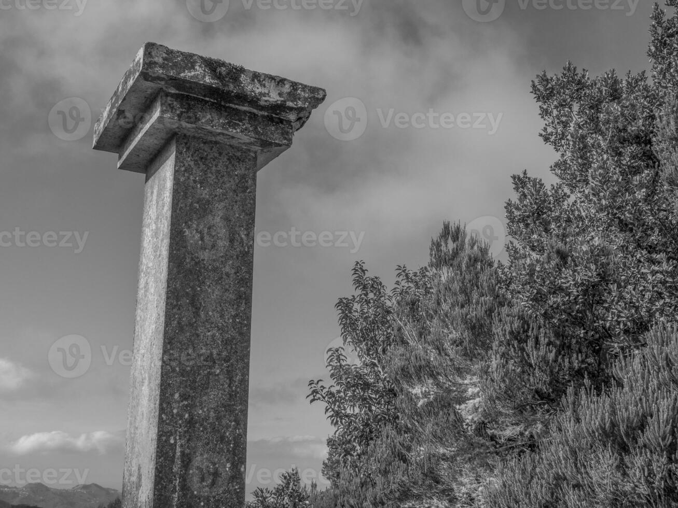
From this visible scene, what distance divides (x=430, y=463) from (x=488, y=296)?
8.73 feet

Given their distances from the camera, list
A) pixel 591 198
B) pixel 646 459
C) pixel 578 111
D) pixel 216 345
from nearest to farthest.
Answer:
pixel 216 345 → pixel 646 459 → pixel 591 198 → pixel 578 111

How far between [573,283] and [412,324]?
138 inches

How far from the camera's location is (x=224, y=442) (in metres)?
2.52

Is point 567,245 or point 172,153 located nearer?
point 172,153

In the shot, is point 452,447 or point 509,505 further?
point 452,447

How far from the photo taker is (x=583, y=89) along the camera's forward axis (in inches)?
352

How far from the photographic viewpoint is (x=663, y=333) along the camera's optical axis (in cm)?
553

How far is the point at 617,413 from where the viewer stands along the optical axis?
16.4 ft

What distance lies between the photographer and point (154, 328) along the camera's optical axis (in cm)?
262

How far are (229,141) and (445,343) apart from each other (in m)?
7.11

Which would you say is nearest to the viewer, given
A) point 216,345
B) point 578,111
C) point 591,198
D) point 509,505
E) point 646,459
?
point 216,345

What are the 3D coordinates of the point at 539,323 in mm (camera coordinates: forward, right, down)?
(8180, 2760, 954)

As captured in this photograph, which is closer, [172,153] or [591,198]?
[172,153]

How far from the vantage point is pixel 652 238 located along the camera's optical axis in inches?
273

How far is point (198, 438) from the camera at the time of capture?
248 centimetres

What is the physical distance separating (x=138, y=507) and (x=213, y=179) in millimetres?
1455

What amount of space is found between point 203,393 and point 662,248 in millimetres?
6180

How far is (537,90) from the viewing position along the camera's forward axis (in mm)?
9180

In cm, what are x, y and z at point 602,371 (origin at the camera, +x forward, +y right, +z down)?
(775, 344, 154)

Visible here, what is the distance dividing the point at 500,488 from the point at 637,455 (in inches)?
83.4

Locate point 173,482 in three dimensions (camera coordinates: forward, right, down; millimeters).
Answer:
(2400, -669, 926)

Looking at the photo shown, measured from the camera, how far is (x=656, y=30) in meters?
8.86
